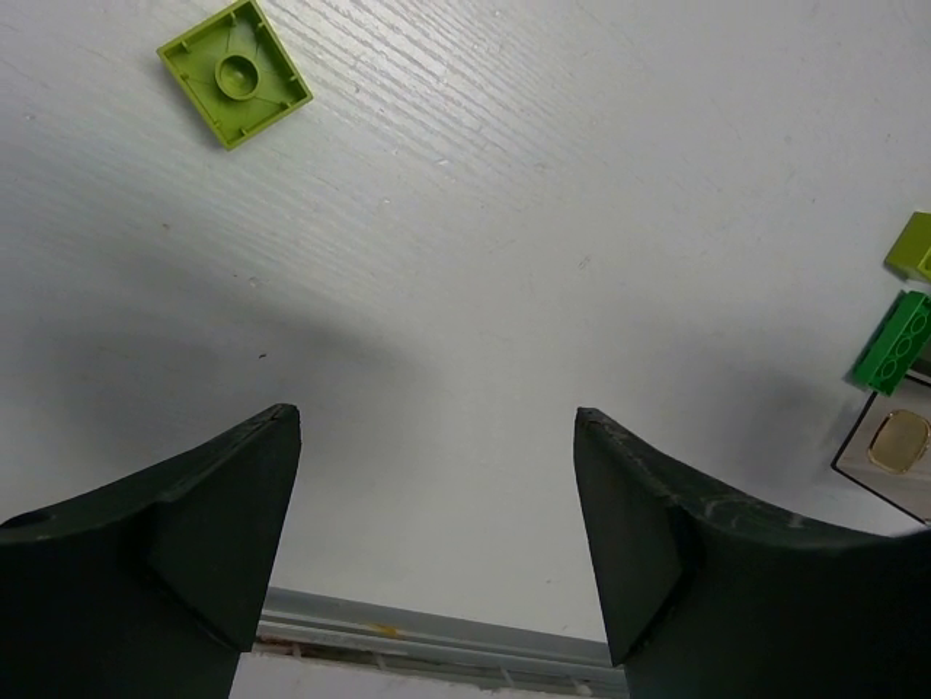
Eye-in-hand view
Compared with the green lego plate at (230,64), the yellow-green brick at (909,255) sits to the right in the photo.
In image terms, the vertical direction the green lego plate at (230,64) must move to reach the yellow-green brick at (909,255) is down.
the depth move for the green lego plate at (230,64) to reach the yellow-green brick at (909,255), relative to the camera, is farther
